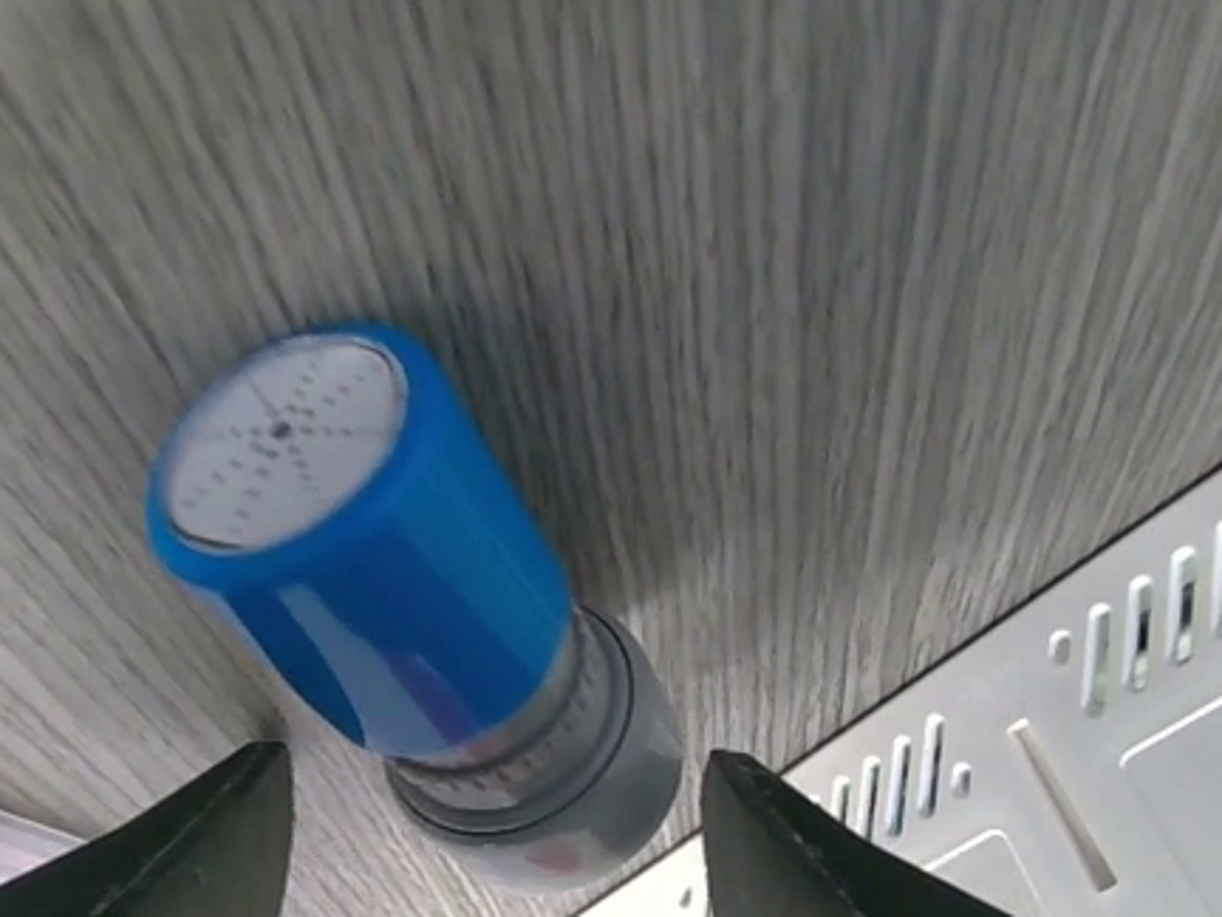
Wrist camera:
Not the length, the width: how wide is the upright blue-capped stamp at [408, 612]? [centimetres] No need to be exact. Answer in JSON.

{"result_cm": 3}

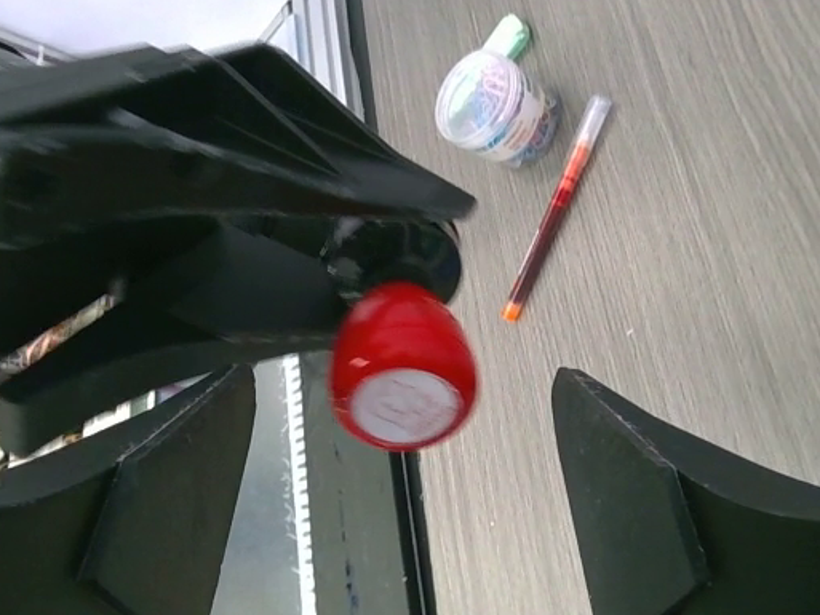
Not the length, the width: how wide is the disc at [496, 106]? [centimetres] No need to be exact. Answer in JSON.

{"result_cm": 5}

